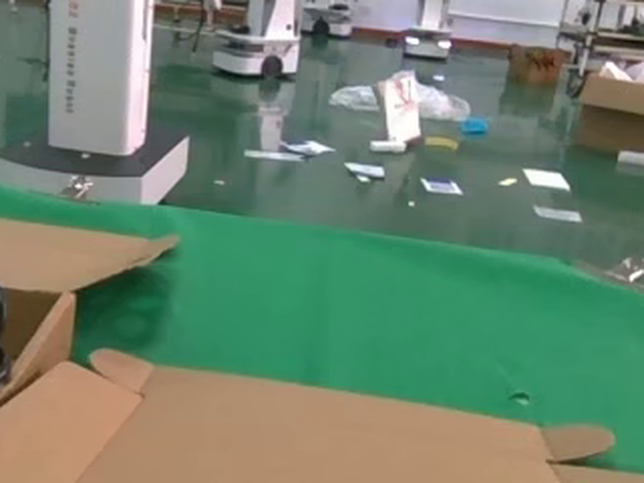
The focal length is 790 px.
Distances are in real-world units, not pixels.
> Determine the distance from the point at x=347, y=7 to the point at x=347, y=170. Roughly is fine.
A string stretched from the point at x=347, y=7 to the point at x=347, y=170 would measure 12 feet.
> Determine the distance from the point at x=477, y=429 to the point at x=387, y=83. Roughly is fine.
A string stretched from the point at x=477, y=429 to the point at x=387, y=83 would measure 14 feet.
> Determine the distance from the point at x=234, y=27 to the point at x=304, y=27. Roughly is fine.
A string stretched from the point at x=234, y=27 to the point at x=304, y=27 would measure 6 feet.
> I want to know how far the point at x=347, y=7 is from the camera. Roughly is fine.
The point at x=347, y=7 sits 23 feet from the camera.
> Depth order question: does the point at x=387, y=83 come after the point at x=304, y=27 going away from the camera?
no
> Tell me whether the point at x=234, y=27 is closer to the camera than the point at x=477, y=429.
no
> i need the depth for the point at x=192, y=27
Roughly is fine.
Relative to the camera, the point at x=192, y=27 sits at a depth of 20 feet.
